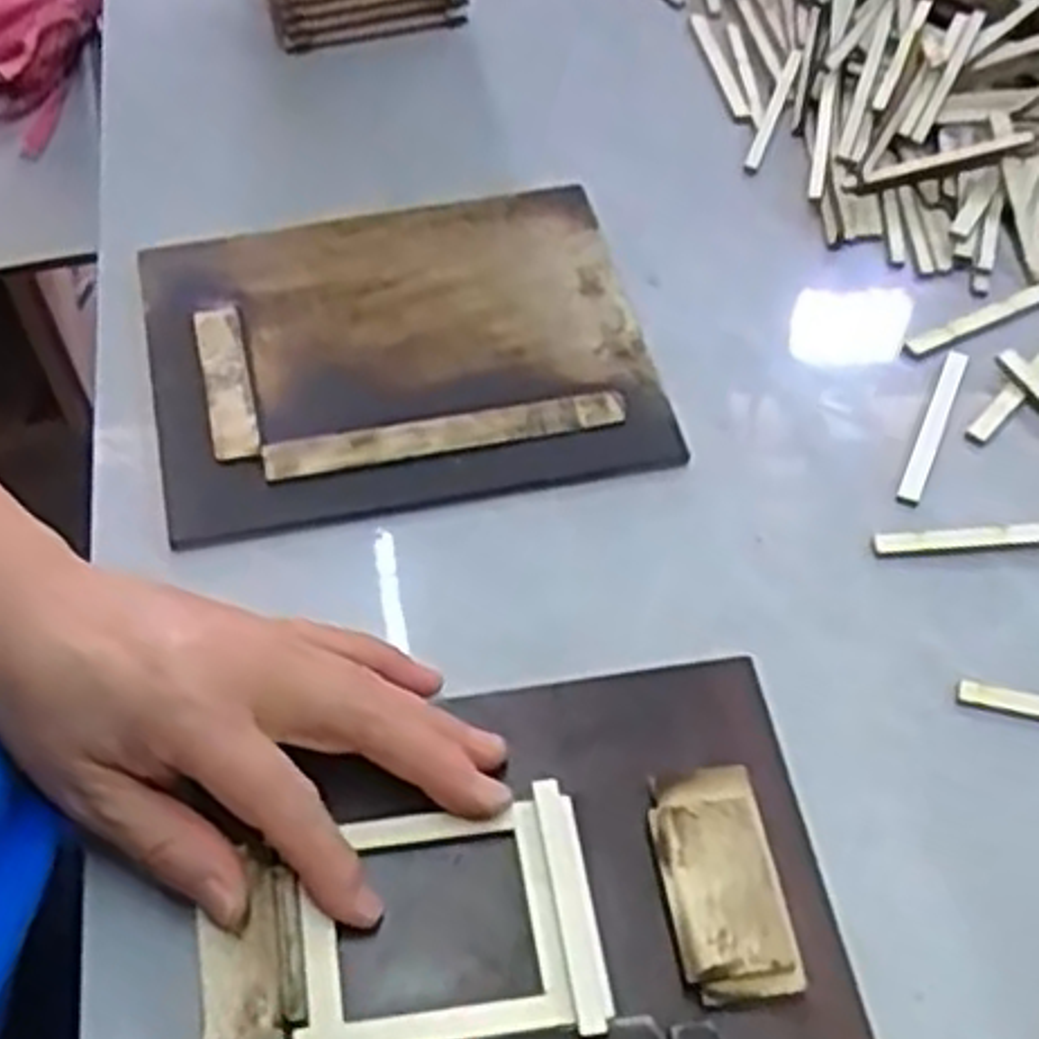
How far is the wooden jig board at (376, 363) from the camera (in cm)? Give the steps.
Edge pixels: (155, 412), (643, 335)
Real span ≈ 19.7 cm
Apparent span = √((643 − 155)² + (412 − 335)²) = 494 px
Focal length ≈ 1270 px
Distance = focal length × real span / apparent span = 1270 × 19.7 / 494 = 50.6 cm
